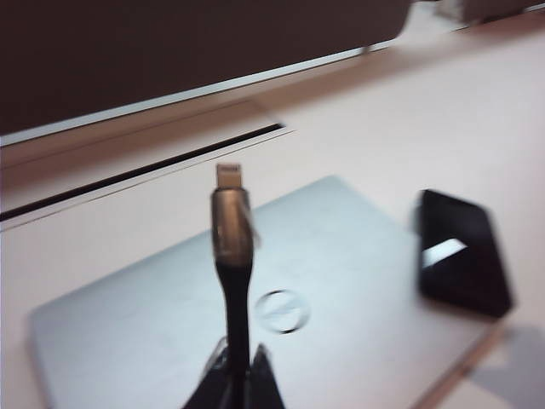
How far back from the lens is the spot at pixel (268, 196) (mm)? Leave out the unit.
446
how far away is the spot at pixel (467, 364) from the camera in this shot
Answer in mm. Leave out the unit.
312
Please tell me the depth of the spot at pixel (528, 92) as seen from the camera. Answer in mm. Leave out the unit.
714
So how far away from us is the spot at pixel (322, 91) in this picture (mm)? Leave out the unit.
658
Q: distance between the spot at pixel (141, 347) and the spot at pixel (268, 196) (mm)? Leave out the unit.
218
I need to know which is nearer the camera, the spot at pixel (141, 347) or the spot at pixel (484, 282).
spot at pixel (141, 347)
